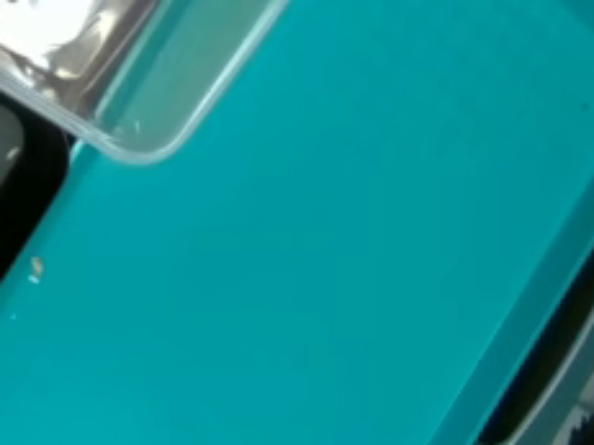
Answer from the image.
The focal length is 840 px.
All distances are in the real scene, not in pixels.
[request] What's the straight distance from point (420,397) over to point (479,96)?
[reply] 17.7 centimetres
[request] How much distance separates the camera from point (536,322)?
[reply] 52.1 centimetres
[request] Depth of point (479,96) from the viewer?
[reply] 46.7 centimetres
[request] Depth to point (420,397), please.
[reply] 51.0 centimetres
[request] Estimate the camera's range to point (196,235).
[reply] 41.0 centimetres
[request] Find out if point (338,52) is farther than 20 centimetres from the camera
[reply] yes
